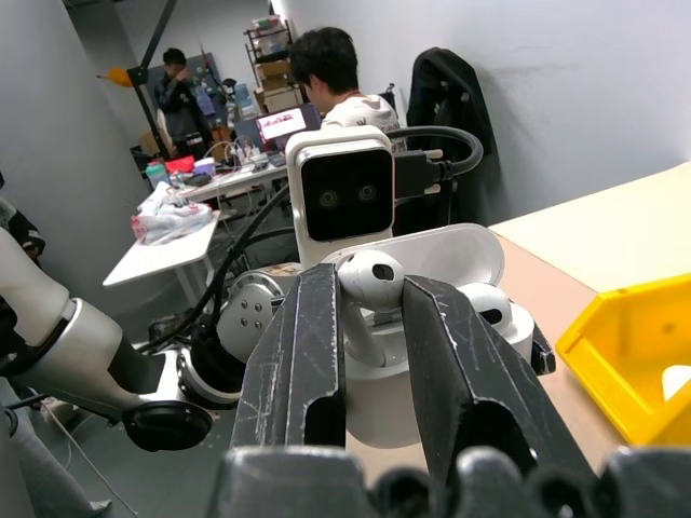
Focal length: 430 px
- What is the distance between the surface at <357, 108> and the surface at <655, 292>, measured point to point (centimetres)? Tell me briefly.
- Best guess: 101.3 centimeters.
- What's the spatial distance between the surface at <233, 373> and the surface at <176, 448> (centimetres)? Tell me briefly.
- Somewhere around 8.1 centimeters.
- I need to know which of the surface at <374, 376> and the surface at <233, 373> is farther from the camera. Answer in a sentence.
- The surface at <233, 373> is further away.
- What depth does the camera see the surface at <412, 353> at (centimetres)? Answer in a sentence.
- I'd estimate 8.7 centimeters.
